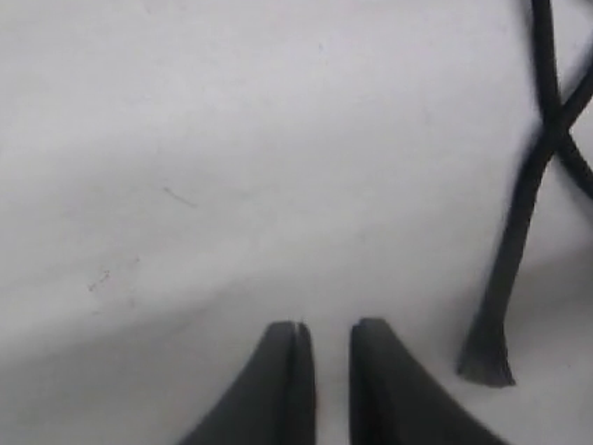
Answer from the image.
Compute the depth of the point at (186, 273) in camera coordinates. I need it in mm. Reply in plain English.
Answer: Roughly 223 mm from the viewpoint.
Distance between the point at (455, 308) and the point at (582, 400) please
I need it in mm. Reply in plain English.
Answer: My estimate is 64 mm.
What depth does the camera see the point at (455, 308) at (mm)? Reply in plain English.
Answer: About 244 mm.
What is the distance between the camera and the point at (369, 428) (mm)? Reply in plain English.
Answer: Estimated at 93 mm.
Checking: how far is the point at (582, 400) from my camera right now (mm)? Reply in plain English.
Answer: Looks like 257 mm.
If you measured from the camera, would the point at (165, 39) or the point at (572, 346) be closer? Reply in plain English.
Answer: The point at (165, 39) is closest.
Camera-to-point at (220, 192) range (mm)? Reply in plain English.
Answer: About 223 mm from the camera.
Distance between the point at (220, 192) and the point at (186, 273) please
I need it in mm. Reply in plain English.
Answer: Somewhere around 28 mm.
